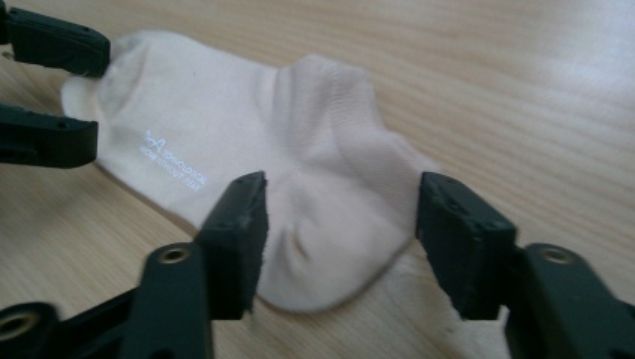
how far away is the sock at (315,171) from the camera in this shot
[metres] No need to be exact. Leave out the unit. 0.12
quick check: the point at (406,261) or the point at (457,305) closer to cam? point at (457,305)
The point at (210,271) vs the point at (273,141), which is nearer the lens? point at (210,271)
